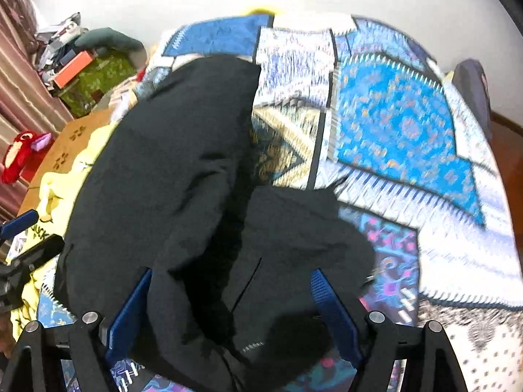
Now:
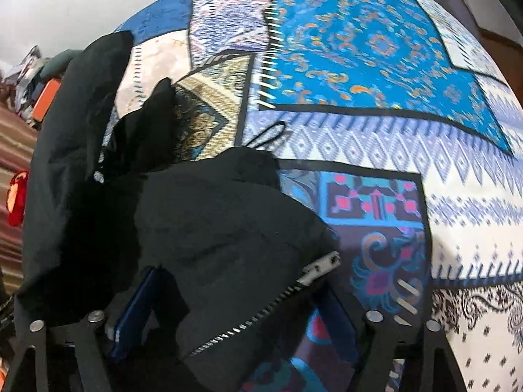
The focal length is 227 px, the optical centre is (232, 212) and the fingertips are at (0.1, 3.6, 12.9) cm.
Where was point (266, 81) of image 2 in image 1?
[333, 140]
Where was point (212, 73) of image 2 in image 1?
[289, 115]
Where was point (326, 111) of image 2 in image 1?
[369, 173]
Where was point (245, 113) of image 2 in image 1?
[318, 159]
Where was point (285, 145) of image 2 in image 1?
[343, 191]
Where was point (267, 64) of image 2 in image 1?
[334, 125]
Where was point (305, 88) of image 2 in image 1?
[358, 153]
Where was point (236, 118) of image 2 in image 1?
[309, 160]
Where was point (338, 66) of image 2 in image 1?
[382, 141]
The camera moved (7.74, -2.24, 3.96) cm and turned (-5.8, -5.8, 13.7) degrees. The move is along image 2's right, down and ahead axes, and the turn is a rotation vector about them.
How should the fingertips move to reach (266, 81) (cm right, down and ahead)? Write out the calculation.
Same point in image 1: (333, 140)
Lens distortion: too large to triangulate
Estimated depth ≈ 15.3 cm
Right of the camera ≈ 2.6 cm
Down from the camera ≈ -10.1 cm
Offset = (right, down, depth) - fingertips = (2.6, -10.1, 15.3) - (0.1, 3.6, 12.9) = (2.5, -13.7, 2.4) cm
Between the fingers? no
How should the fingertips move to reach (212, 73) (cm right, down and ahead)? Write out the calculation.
Same point in image 1: (289, 115)
Lens distortion: too large to triangulate
Estimated depth ≈ 18.1 cm
Right of the camera ≈ -1.8 cm
Down from the camera ≈ -12.9 cm
Offset = (right, down, depth) - fingertips = (-1.8, -12.9, 18.1) - (0.1, 3.6, 12.9) = (-1.9, -16.5, 5.2) cm
Between the fingers? no
